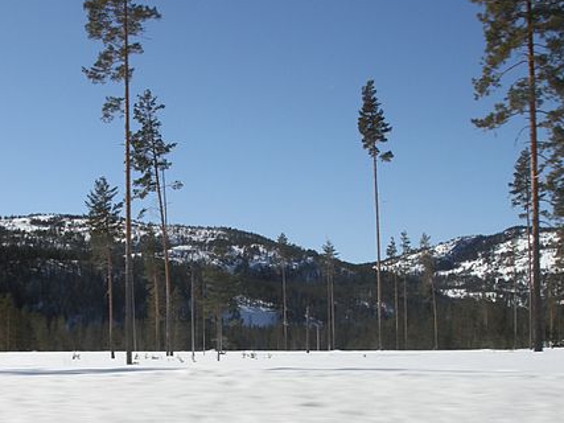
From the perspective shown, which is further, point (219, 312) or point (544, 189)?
point (219, 312)

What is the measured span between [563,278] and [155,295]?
36.1 meters

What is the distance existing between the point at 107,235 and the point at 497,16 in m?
32.9

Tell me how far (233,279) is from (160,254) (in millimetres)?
12776

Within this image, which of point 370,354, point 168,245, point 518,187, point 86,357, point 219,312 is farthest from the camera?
point 219,312

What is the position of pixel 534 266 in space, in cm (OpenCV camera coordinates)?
(737, 162, 2198)

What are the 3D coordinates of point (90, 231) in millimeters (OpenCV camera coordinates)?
(-13593, 1472, 48437)

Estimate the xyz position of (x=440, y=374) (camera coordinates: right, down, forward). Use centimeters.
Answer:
(203, 212, 953)

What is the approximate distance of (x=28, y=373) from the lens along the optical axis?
11887mm

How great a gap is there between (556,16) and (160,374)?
17517mm

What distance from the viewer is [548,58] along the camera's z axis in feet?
72.6

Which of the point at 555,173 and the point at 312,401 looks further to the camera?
the point at 555,173

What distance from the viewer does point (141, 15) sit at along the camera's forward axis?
87.3 feet

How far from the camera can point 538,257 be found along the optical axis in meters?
21.8

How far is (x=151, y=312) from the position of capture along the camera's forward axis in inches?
2718

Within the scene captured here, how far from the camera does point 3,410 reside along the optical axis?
6.50 metres

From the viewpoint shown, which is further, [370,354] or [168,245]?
[168,245]

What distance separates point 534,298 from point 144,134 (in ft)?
76.7

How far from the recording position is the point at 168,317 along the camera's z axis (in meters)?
34.8

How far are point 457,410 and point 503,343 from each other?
241 feet

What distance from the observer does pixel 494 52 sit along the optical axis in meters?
22.5

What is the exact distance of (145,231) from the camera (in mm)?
48088

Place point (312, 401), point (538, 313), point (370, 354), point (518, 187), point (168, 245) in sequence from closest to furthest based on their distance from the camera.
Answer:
point (312, 401)
point (538, 313)
point (370, 354)
point (168, 245)
point (518, 187)
